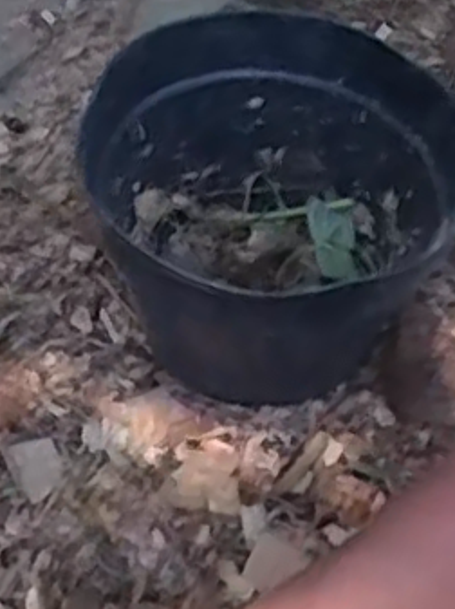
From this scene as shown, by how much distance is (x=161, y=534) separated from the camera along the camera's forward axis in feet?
1.801

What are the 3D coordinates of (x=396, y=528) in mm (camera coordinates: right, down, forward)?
(55, 72, 348)

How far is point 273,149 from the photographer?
70.7 cm

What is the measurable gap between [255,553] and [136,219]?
0.743 ft

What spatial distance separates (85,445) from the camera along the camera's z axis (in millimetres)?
598

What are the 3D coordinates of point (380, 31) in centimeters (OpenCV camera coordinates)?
(13.4, -23.9, 88.9)

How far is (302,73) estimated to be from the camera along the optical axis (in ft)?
2.176

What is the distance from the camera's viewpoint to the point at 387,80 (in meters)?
0.631

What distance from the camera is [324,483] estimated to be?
59.2 cm

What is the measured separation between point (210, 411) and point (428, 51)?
0.400 m

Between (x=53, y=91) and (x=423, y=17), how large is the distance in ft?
1.102

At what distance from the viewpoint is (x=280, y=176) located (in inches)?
28.21

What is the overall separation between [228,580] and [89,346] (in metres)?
0.187

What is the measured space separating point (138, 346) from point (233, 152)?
15.1 cm

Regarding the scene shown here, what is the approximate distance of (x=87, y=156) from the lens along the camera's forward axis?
0.600 m

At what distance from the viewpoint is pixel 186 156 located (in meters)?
0.703

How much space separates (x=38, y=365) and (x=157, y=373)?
2.86 inches

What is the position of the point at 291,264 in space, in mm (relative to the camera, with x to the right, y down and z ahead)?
(39, -24, 639)
